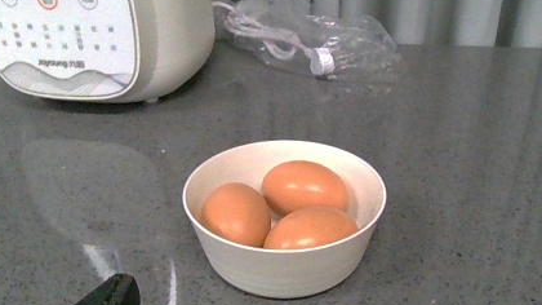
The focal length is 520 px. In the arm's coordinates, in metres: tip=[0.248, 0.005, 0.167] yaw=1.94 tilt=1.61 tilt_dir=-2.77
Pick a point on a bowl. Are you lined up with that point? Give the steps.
Bowl: pixel (284, 264)
Going straight down, the gripper lands: below the image
Gap right in the image ~ -0.016 m
Gap up in the image ~ 0.131 m
Image right, in the arm's axes = (cos(yaw), sin(yaw)) = (cos(1.94), sin(1.94)) = (-0.361, 0.933)
Image up, in the arm's axes = (-sin(yaw), cos(yaw)) = (-0.933, -0.361)
Move = gap right * image right + gap up * image up = -0.016 * (-0.361, 0.933) + 0.131 * (-0.933, -0.361) = (-0.116, -0.062) m
Goal = tip + move = (0.248, 0.005) + (-0.116, -0.062) = (0.132, -0.057) m
Length of the move = sqrt((-0.116)**2 + (-0.062)**2) = 0.132 m
Lined up (within 0.02 m)? 0.132 >= 0.02, so no
